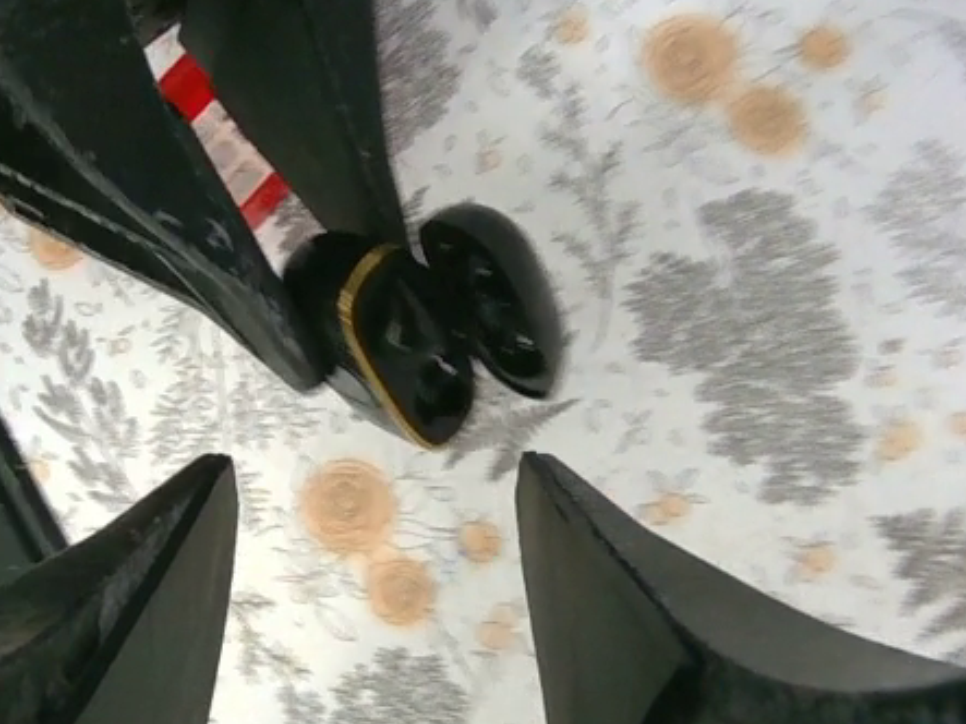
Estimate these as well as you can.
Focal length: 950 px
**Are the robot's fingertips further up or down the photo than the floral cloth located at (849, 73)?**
The robot's fingertips are further down in the photo.

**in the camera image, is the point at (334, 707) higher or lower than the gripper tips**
The point at (334, 707) is lower in the camera image.

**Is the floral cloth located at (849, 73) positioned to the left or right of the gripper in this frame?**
I'd say right.

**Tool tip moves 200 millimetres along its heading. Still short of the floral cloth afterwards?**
yes

